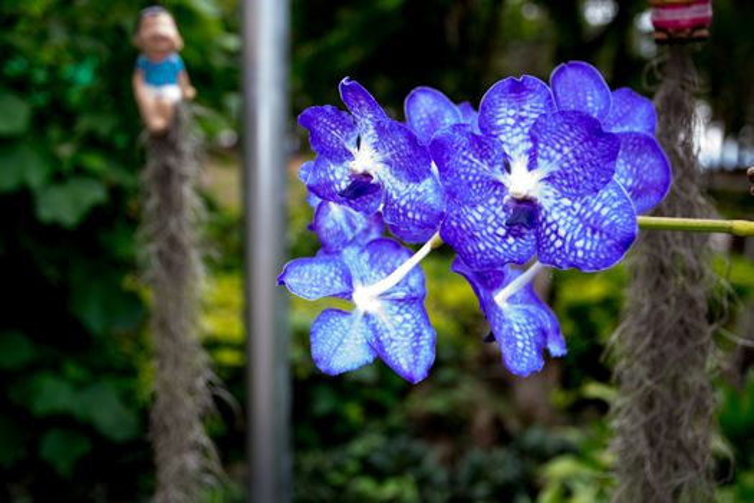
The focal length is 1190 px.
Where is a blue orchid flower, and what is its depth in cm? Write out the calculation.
Position in the image: (533, 184)
Opposite edges: (447, 128), (626, 249)
Apparent span = √((626 − 447)² + (249 − 128)²) = 216 px
Actual span ≈ 8.6 cm
Depth = focal length × actual span ÷ apparent span = 1190 × 8.6 ÷ 216 = 47.4 cm
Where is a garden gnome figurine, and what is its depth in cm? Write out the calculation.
Position in the image: (160, 69)
Opposite edges: (157, 6), (161, 132)
Apparent span = √((161 − 157)² + (132 − 6)²) = 126 px
Actual span ≈ 11.5 cm
Depth = focal length × actual span ÷ apparent span = 1190 × 11.5 ÷ 126 = 108.6 cm
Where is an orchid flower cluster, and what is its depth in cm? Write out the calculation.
Position in the image: (468, 206)
Opposite edges: (279, 283), (652, 128)
Apparent span = √((652 − 279)² + (283 − 128)²) = 404 px
Actual span ≈ 16.6 cm
Depth = focal length × actual span ÷ apparent span = 1190 × 16.6 ÷ 404 = 48.9 cm
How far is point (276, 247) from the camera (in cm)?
133.8
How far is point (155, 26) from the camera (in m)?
1.027
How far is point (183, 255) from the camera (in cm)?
117.7
